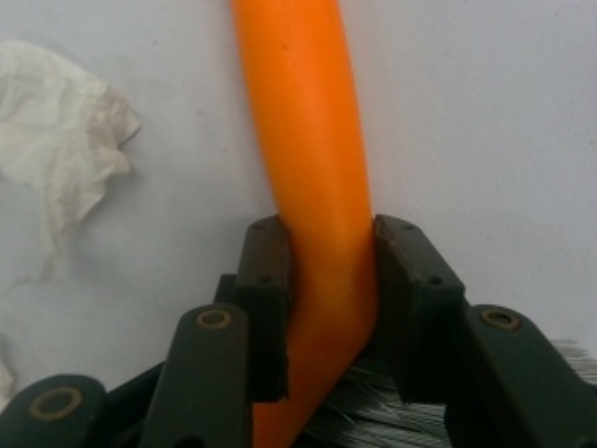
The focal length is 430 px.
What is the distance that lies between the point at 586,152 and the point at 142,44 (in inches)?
4.67

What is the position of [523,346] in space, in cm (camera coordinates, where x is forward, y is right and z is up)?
(6.3, 3.3, -1.8)

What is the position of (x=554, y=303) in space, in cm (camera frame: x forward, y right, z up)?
(11.2, 6.7, -2.1)

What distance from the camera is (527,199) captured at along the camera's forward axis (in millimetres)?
111

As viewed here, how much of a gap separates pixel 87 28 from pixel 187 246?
63 mm

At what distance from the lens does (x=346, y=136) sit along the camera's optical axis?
84mm

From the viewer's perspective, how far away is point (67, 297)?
111 millimetres

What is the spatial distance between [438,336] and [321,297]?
24 millimetres

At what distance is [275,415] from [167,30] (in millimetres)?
97

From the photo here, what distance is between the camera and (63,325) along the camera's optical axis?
111 mm

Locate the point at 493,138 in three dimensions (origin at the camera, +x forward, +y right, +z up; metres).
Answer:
(0.111, 0.051, 0.022)

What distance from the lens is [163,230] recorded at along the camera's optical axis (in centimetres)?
11.1

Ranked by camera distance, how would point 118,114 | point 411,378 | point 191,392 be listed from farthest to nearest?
point 118,114 → point 411,378 → point 191,392

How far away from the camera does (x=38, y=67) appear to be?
0.105m

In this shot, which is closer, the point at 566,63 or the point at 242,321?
the point at 242,321

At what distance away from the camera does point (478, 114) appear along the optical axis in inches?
4.37

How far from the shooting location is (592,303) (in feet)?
0.367

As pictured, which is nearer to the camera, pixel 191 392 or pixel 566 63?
pixel 191 392

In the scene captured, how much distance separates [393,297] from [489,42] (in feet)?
0.246

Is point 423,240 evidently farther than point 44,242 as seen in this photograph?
No

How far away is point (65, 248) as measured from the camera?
0.364 ft

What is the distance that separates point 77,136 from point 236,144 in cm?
4.0

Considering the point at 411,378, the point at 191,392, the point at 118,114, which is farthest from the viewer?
the point at 118,114
